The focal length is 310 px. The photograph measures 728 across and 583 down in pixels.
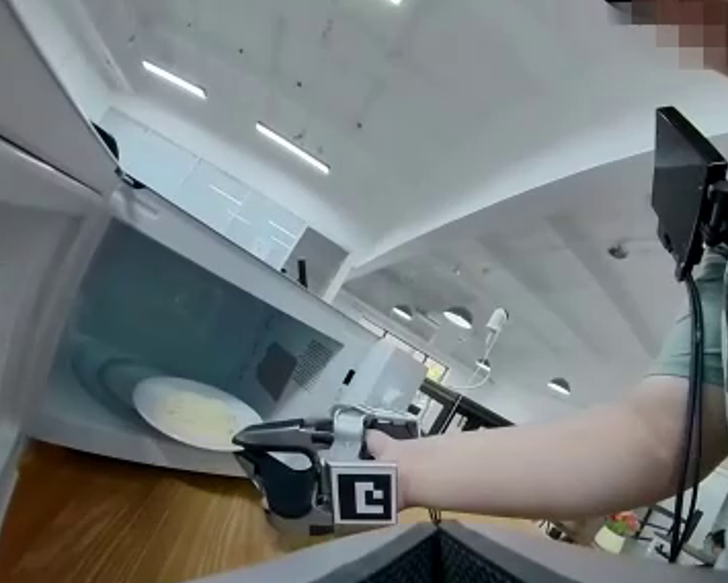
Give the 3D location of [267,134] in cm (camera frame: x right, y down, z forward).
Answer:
(-135.8, -218.2, 431.1)

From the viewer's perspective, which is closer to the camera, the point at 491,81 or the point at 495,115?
the point at 491,81

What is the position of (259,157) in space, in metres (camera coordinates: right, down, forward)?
(-1.783, -2.288, 5.313)

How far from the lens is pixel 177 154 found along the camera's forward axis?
4.918 meters

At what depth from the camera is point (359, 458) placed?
0.814 feet

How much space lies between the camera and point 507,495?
17.3 centimetres

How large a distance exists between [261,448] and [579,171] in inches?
62.30

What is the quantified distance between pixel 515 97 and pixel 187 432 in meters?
3.368

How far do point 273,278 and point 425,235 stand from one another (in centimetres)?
266.6

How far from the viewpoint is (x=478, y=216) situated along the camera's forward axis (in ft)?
6.780

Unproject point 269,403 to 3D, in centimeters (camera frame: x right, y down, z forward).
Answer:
(-14.5, 16.0, 44.3)

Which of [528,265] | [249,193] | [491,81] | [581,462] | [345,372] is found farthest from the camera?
[249,193]

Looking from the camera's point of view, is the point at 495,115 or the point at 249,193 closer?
the point at 495,115

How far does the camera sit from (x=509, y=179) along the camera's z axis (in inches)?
76.39

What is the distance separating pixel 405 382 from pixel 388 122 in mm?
4360

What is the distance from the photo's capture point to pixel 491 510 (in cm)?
17.9

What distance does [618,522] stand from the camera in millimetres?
708

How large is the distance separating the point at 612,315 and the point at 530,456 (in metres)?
5.551

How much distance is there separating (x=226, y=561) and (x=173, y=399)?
193 millimetres

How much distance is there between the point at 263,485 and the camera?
0.249 meters

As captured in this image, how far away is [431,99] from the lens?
3.280 metres

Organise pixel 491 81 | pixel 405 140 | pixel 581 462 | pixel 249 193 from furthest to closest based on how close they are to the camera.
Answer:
pixel 249 193
pixel 405 140
pixel 491 81
pixel 581 462

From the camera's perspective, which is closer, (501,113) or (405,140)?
(501,113)
